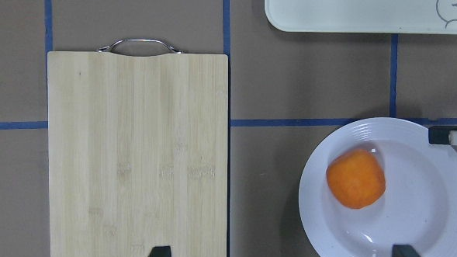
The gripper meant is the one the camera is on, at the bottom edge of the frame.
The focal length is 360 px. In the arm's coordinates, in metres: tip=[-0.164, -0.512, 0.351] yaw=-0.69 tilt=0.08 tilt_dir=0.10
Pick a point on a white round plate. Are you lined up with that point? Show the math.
White round plate: pixel (427, 210)
Where the gripper would land: (245, 153)
Error right in the image ~ 0.266 m
Error up in the image ~ -0.089 m
Image right, in the arm's axes = (cos(yaw), sin(yaw)) = (cos(-0.69), sin(-0.69)) = (0.771, -0.637)
Image up, in the arm's axes = (-sin(yaw), cos(yaw)) = (0.637, 0.771)
Move = error right * image right + error up * image up = 0.266 * (0.771, -0.637) + (-0.089) * (0.637, 0.771) = (0.148, -0.238) m
New position = tip + move = (-0.164, -0.512) + (0.148, -0.238) = (-0.016, -0.750) m
Length of the move = sqrt(0.148**2 + (-0.238)**2) = 0.280 m
Lined up (within 0.02 m)? 0.280 >= 0.02, so no
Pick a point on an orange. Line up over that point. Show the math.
Orange: pixel (355, 175)
Where the gripper would land: (245, 153)
Error right in the image ~ 0.147 m
Error up in the image ~ -0.027 m
Image right, in the arm's axes = (cos(yaw), sin(yaw)) = (cos(-0.69), sin(-0.69)) = (0.771, -0.637)
Image up, in the arm's axes = (-sin(yaw), cos(yaw)) = (0.637, 0.771)
Move = error right * image right + error up * image up = 0.147 * (0.771, -0.637) + (-0.027) * (0.637, 0.771) = (0.096, -0.114) m
New position = tip + move = (-0.164, -0.512) + (0.096, -0.114) = (-0.068, -0.626) m
Length of the move = sqrt(0.096**2 + (-0.114)**2) = 0.149 m
Lined up to begin with (within 0.02 m)? 0.149 >= 0.02, so no
